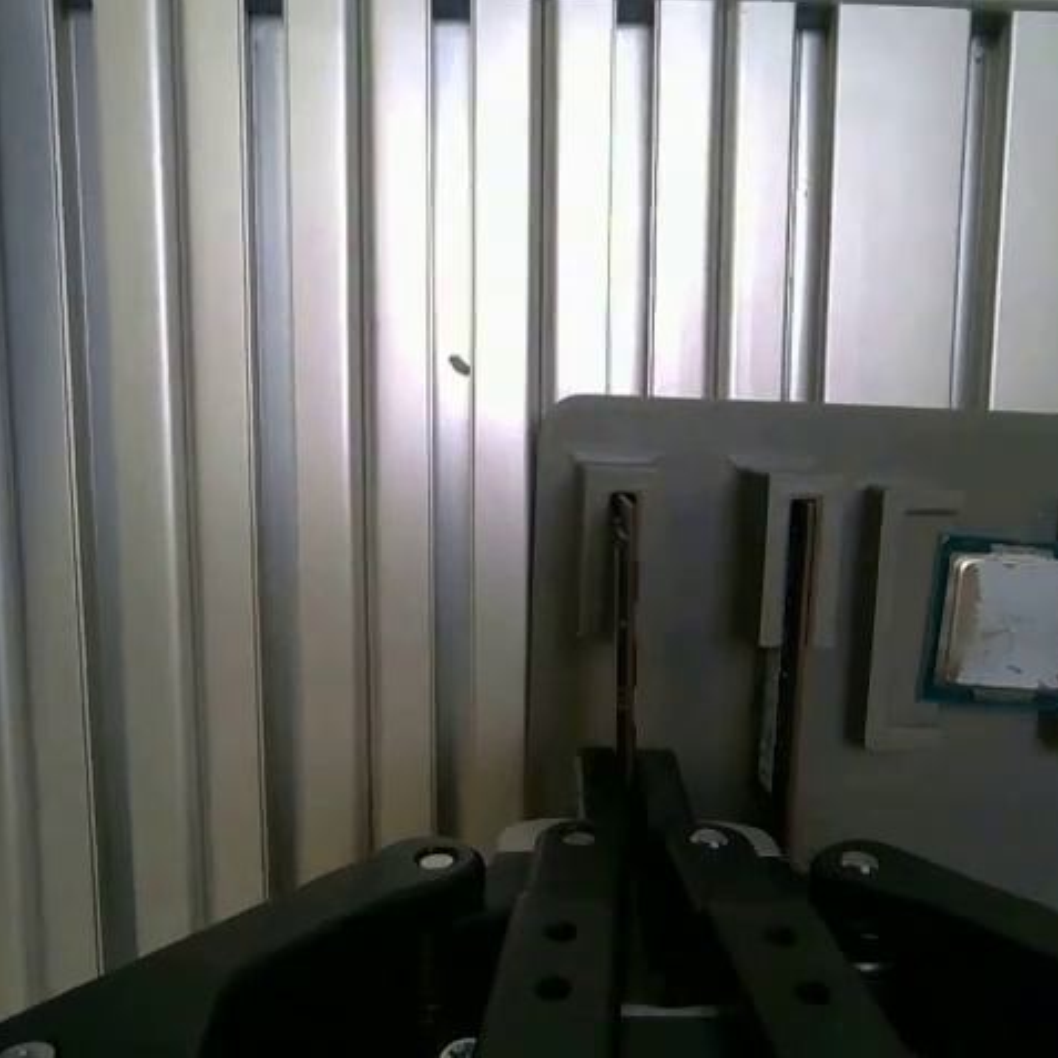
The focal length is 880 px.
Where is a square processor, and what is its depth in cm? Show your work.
Pixel: (1010, 615)
Edges: (1005, 702), (1018, 543)
Span in the image = sqrt((1018 - 1005)^2 + (702 - 543)^2) = 160 px
Actual span ≈ 3.5 cm
Depth = focal length * actual span / span in the image = 880 * 3.5 / 160 = 19.2 cm
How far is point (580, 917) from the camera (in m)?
0.097
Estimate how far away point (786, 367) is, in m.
0.198
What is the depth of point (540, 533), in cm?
19.4
